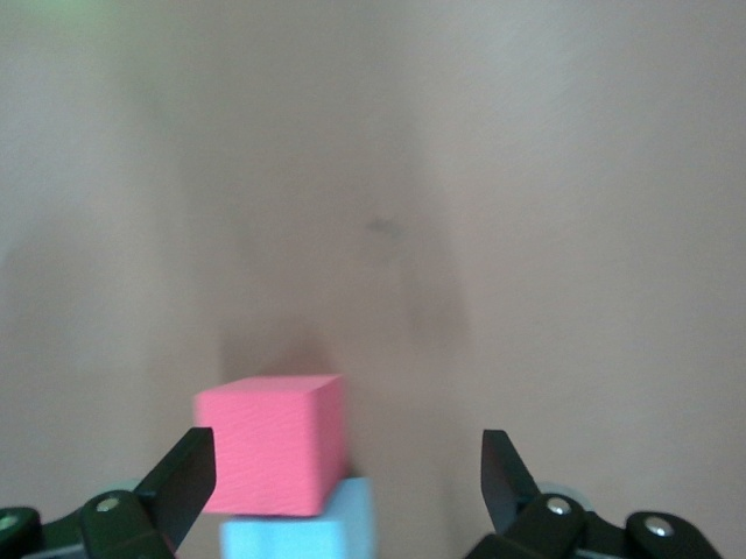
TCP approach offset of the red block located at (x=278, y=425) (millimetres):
52
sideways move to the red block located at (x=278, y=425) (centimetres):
3.7 to the left
